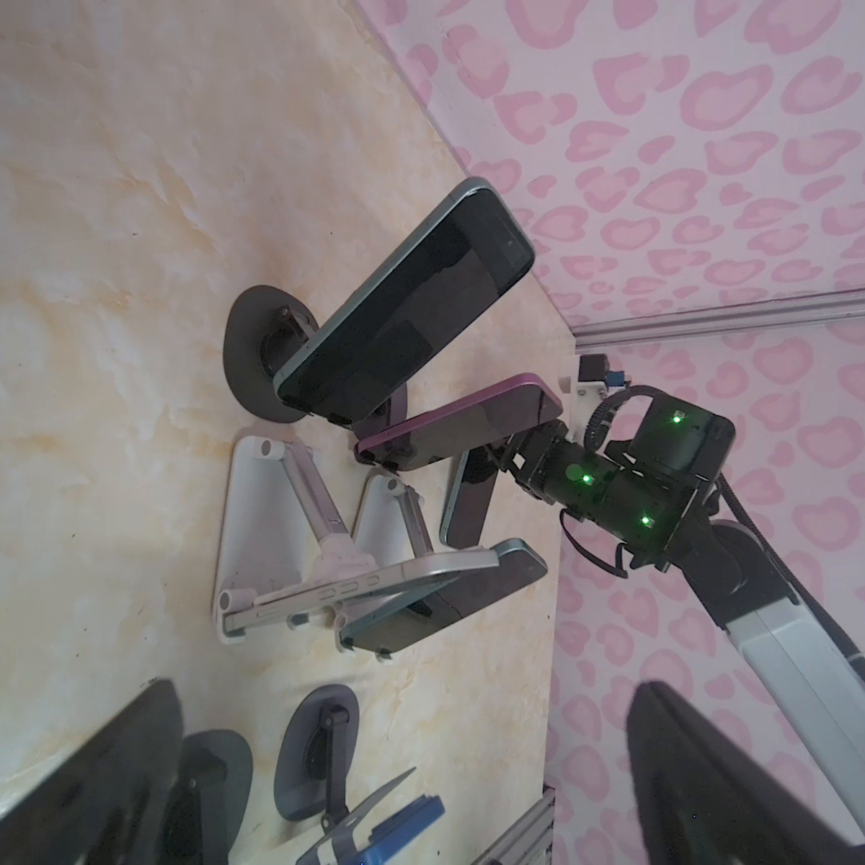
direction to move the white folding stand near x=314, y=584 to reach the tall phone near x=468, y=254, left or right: right
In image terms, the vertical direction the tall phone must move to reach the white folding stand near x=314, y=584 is down.
